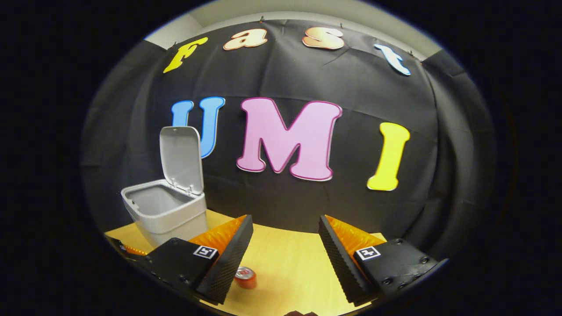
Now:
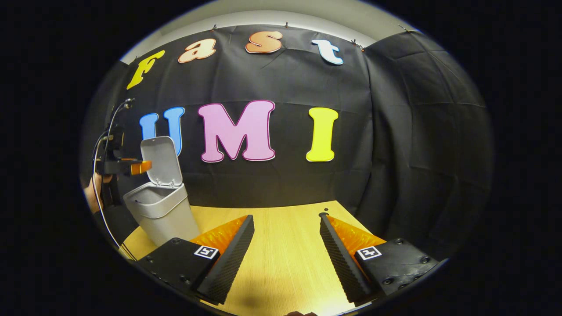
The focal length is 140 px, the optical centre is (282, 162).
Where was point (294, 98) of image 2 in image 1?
[363, 106]
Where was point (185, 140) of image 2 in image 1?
[220, 138]
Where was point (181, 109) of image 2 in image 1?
[222, 100]
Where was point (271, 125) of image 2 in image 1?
[334, 137]
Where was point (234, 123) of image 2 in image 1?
[286, 127]
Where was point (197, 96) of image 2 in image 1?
[243, 87]
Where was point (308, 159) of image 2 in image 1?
[369, 186]
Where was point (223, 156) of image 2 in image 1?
[264, 167]
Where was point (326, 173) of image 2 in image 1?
[381, 204]
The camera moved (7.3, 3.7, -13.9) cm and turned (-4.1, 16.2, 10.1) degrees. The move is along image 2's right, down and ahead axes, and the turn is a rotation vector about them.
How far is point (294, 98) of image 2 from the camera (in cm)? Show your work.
Same point in image 1: (363, 106)
Lens distortion: too large to triangulate
Depth: about 59.1 cm
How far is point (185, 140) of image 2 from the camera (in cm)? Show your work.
Same point in image 1: (220, 138)
Lens distortion: too large to triangulate
Depth: about 54.0 cm
